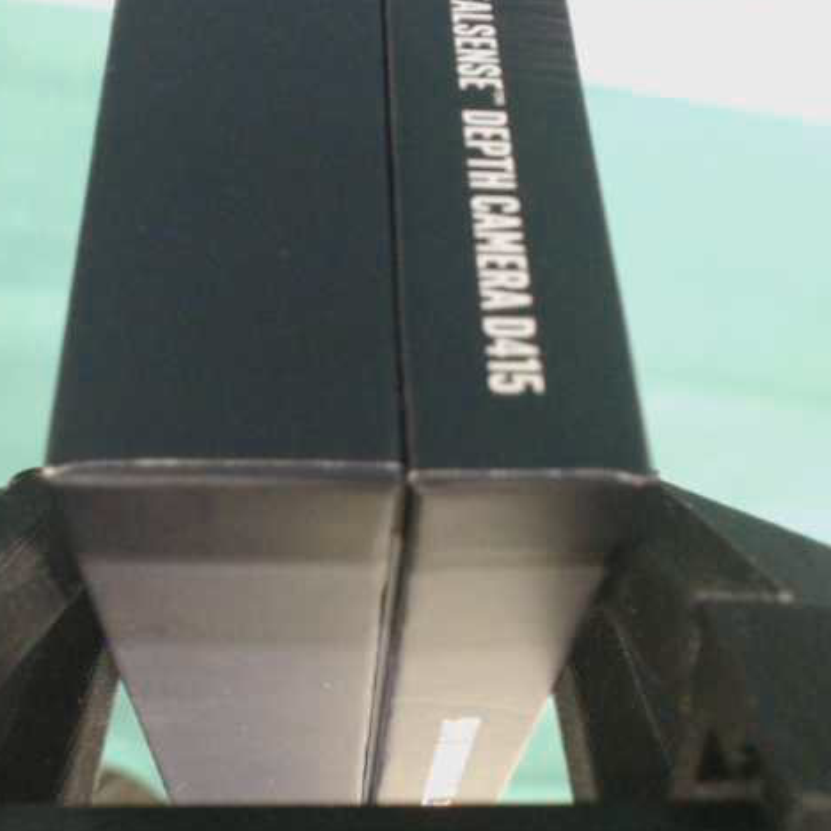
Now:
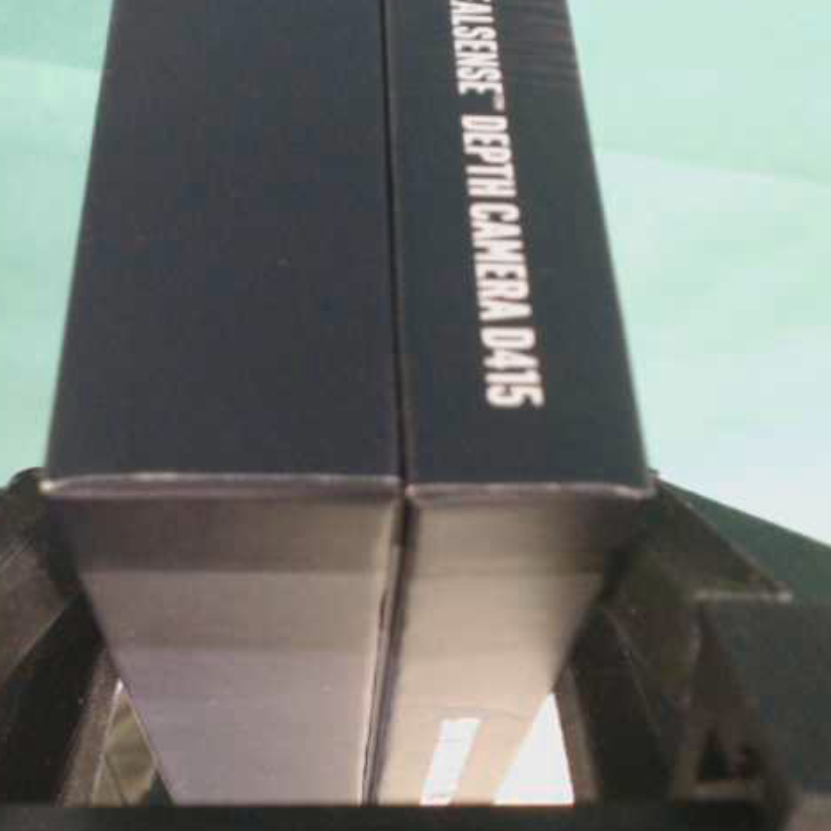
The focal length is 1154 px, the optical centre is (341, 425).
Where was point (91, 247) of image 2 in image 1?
moved
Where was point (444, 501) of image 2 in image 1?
moved
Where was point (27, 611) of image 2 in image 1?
on the gripper
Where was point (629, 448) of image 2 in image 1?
moved
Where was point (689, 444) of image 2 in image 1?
hidden
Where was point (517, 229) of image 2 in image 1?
moved
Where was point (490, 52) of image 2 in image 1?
moved
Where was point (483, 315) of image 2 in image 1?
moved
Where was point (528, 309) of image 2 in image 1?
moved
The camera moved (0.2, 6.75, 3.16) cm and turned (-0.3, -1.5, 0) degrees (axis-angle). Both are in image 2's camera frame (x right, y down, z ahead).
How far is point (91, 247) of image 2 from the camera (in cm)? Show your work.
Match in image 1: it moved, so can't triangulate
Depth ≈ 10.1 cm
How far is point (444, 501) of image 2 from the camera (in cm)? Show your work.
Match in image 1: it moved, so can't triangulate
Depth ≈ 9.0 cm
